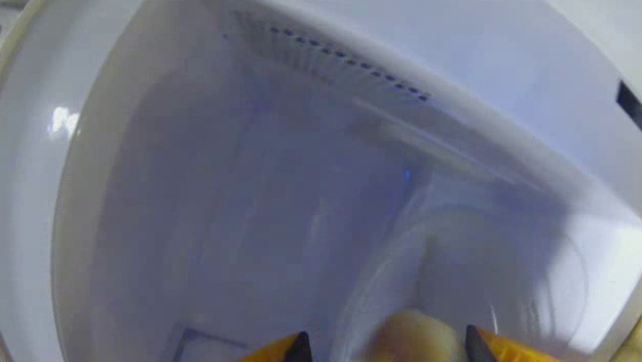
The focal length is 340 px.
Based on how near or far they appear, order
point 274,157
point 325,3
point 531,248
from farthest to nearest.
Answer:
point 274,157
point 531,248
point 325,3

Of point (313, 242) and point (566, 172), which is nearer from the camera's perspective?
point (566, 172)

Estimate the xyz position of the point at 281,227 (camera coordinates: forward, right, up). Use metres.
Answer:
(0.259, -0.032, -0.042)

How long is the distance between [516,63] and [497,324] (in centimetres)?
13.7

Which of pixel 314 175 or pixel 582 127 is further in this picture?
pixel 314 175

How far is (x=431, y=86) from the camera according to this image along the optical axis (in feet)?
0.22

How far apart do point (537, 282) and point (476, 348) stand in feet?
0.16

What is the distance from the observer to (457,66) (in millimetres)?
59

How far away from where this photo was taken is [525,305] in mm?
120

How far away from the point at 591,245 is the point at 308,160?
0.21 metres

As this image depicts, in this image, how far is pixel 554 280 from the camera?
4.42 inches

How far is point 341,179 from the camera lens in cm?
27.1

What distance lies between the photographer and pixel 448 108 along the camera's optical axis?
7.7cm

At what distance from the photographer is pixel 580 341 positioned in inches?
3.45

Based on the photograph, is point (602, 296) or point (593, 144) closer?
point (593, 144)

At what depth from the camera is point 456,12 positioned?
55mm

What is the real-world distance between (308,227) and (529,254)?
0.17 metres

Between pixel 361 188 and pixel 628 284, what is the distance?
0.21m

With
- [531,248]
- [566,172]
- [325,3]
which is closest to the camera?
[325,3]

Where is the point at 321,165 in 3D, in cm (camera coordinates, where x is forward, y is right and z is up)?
(26.7, 0.0, 1.5)

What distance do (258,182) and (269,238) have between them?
50mm

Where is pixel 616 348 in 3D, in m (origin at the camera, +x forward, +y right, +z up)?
(0.085, 0.130, -0.087)

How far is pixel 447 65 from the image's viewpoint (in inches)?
2.30
